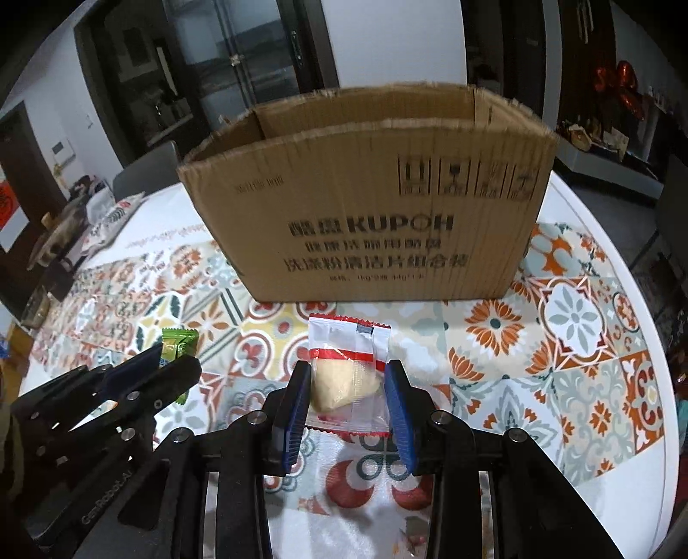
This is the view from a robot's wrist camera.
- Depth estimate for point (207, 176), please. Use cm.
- Point (207, 176) sits about 13.1 cm away.
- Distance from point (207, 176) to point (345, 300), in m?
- Straight line: 0.148 m.
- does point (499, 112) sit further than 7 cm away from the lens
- yes
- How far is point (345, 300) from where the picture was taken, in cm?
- I'd estimate 22.8 cm.
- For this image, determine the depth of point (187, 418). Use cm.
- Roughly 18.5 cm.
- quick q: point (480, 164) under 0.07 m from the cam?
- no
